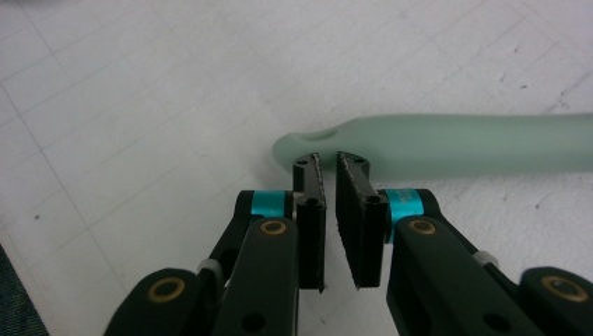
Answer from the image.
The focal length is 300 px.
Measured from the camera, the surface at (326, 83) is 0.132 m away.
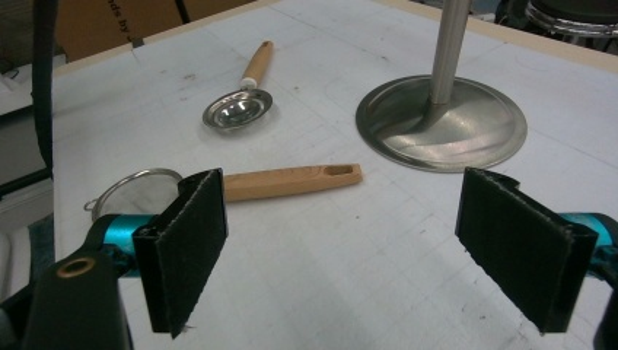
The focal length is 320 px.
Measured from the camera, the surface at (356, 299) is 0.182 m away.
